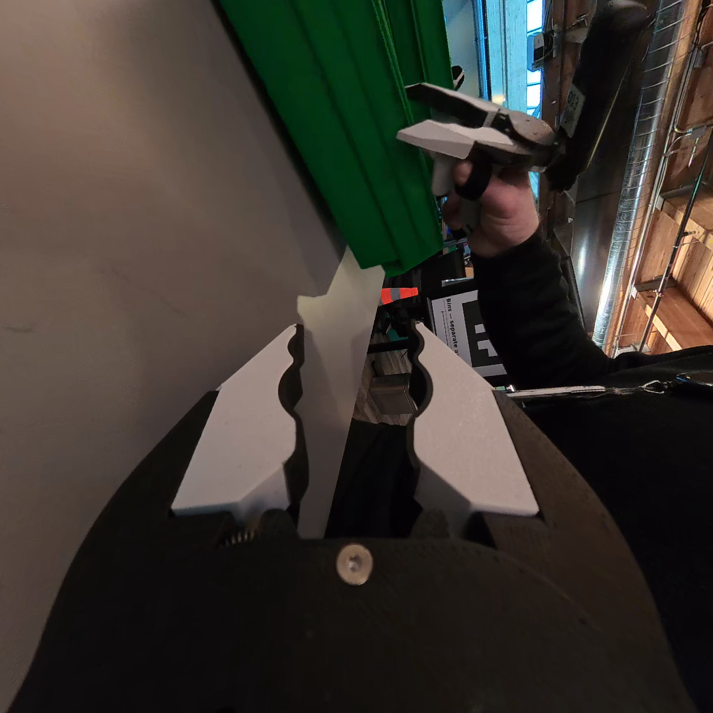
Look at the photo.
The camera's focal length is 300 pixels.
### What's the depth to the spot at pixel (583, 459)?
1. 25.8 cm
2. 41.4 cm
1

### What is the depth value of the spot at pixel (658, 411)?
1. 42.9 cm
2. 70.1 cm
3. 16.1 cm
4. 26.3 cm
4

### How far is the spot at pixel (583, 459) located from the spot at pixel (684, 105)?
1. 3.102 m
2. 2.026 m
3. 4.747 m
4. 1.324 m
3

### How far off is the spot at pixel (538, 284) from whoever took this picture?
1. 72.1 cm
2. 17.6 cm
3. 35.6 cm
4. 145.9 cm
3

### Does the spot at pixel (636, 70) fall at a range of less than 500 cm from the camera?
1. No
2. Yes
2

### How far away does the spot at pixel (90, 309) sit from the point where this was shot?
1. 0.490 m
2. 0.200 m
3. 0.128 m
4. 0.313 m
3

